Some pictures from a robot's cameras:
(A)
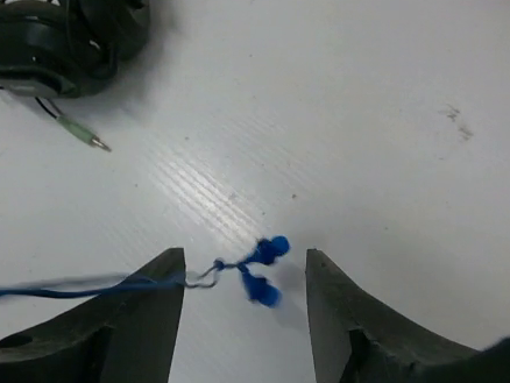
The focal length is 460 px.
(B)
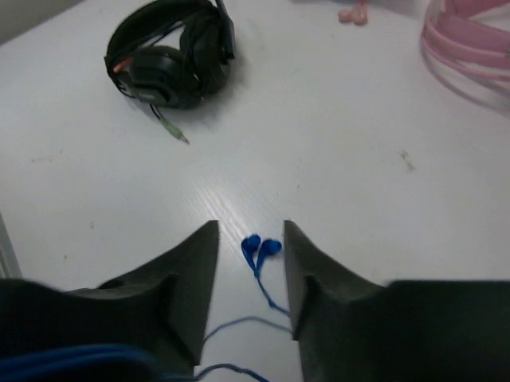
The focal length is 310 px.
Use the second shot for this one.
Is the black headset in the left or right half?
Left
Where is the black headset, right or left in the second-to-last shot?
Left
